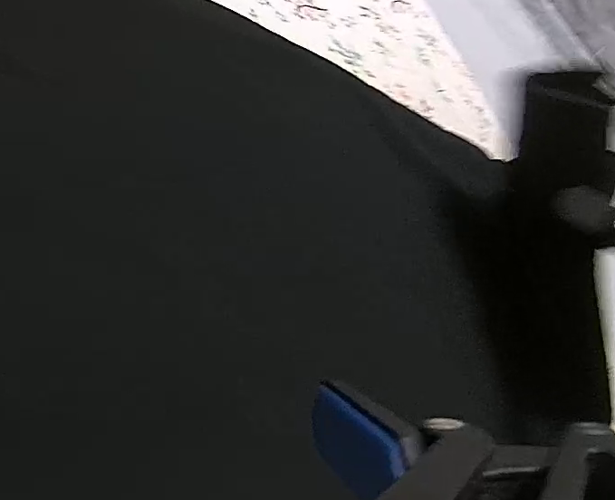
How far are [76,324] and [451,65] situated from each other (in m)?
0.469

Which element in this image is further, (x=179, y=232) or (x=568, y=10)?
(x=568, y=10)

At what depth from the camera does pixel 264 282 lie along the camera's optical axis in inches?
8.59

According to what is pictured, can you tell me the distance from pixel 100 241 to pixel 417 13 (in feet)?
1.563

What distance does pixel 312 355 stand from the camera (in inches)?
8.42

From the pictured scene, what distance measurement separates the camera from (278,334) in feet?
0.685

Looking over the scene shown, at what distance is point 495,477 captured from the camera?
94 millimetres

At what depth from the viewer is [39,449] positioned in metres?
0.139

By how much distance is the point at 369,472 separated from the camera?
115mm

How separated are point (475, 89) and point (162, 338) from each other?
0.461m

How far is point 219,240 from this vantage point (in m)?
0.215

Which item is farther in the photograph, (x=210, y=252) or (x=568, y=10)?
(x=568, y=10)

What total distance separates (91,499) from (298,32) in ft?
0.957

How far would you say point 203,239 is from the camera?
0.687ft

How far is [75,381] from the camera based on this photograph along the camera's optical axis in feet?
0.507

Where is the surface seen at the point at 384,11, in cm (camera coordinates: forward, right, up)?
(51.1, 6.7, 18.6)

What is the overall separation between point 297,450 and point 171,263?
0.066m

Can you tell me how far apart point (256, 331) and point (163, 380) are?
4.0cm

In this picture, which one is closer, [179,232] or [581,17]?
[179,232]

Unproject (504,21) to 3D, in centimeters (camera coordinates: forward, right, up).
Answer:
(85.2, 28.0, 30.0)

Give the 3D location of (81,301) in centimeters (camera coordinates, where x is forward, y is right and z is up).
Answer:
(16.8, -5.8, -1.4)
